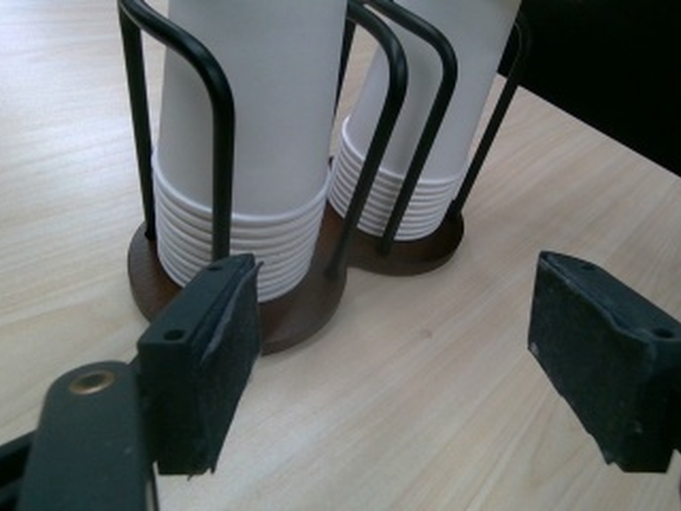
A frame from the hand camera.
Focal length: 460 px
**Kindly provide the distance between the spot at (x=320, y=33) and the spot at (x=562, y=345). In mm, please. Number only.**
117

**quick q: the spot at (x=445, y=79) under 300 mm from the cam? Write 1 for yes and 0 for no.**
1

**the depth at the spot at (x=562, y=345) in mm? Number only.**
87

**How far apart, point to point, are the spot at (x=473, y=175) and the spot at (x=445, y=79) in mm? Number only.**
98

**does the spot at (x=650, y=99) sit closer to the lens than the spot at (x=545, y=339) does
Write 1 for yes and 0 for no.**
0

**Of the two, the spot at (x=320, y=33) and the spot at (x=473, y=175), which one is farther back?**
spot at (x=473, y=175)

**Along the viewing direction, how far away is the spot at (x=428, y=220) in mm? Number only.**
266

